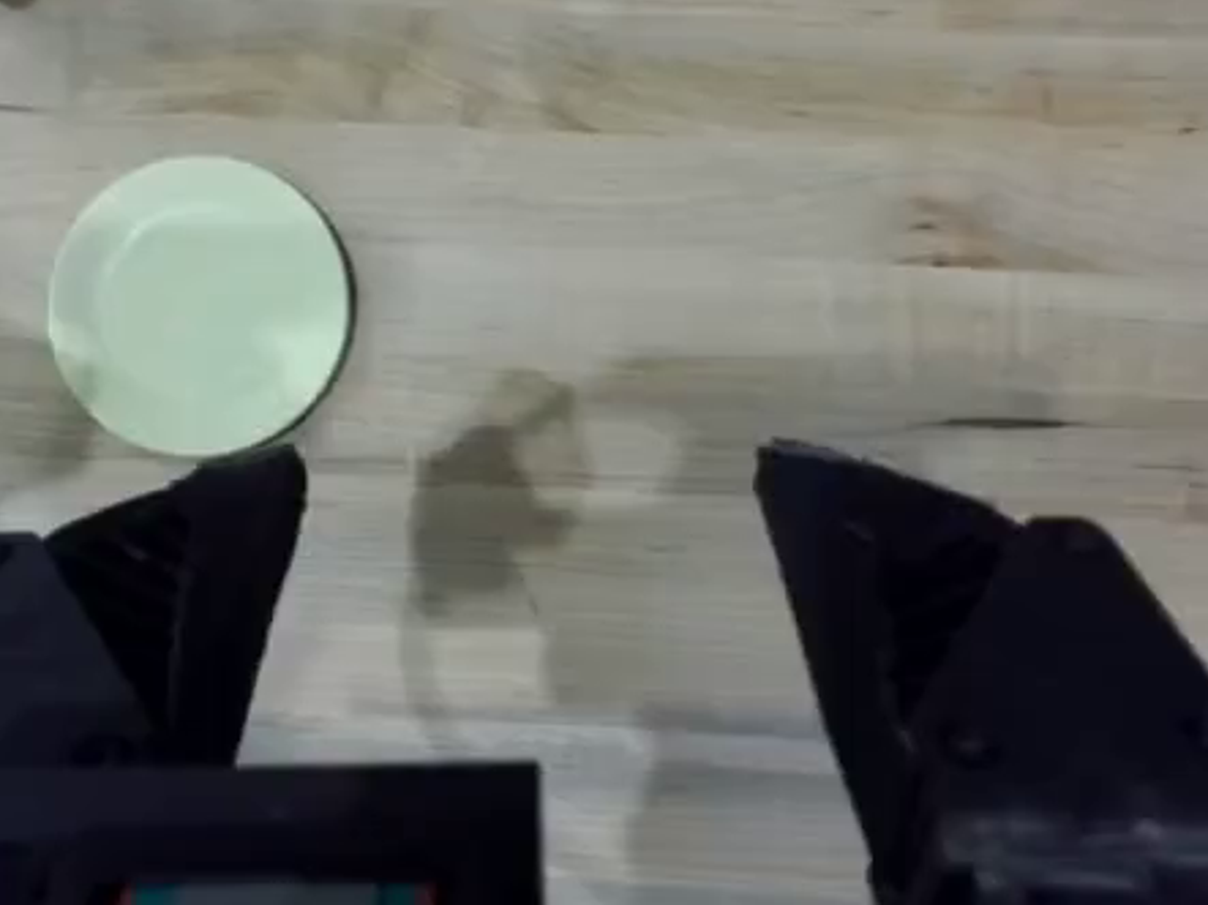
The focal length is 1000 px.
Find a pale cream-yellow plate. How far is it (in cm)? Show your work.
Pixel: (200, 320)
Opposite edges: (50, 308), (353, 308)
Apparent size = 353 - 50 = 303 px
Real size ≈ 11.9 cm
Distance = focal length * real size / apparent size = 1000 * 11.9 / 303 = 39.3 cm
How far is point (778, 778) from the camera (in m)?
0.369
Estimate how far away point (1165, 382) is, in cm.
37.0
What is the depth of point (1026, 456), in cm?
37.1
